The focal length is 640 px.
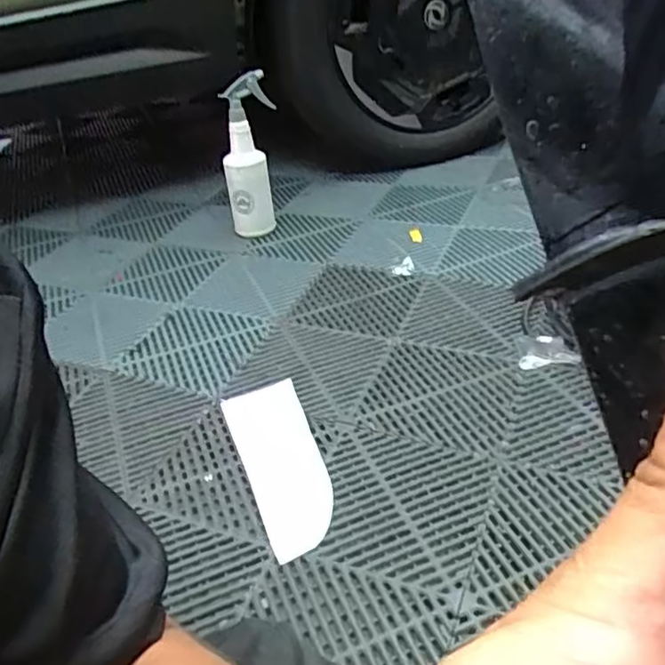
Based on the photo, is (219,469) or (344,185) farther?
(344,185)

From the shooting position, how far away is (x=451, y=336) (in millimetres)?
982

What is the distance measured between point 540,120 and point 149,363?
886 mm

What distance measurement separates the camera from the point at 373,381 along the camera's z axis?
0.901 meters

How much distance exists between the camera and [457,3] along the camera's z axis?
1393mm

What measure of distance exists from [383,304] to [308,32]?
0.614 meters

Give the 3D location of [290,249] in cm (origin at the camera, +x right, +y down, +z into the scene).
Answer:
(-8.3, -16.3, 126.6)

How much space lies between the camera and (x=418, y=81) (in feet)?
5.068

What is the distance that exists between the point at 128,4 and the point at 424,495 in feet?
4.336

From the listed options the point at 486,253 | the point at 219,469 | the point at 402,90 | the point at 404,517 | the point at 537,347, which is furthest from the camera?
the point at 402,90

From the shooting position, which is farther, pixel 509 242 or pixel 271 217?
pixel 271 217

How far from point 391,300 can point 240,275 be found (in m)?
0.304

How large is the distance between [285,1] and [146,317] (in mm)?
681

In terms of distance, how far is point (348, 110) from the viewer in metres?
1.446

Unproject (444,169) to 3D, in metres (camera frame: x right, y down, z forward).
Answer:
(0.265, -0.387, 1.529)

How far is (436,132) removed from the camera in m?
1.543

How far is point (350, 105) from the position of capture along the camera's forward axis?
1441 millimetres

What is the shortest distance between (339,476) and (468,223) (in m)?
0.685

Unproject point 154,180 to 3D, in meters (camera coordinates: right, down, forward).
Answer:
(-0.590, -0.505, 2.136)

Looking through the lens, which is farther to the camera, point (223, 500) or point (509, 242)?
point (509, 242)

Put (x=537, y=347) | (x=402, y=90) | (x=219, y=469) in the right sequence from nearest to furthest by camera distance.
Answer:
1. (x=219, y=469)
2. (x=537, y=347)
3. (x=402, y=90)

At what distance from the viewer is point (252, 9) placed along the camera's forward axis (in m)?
1.290

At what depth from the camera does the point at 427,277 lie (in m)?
1.118
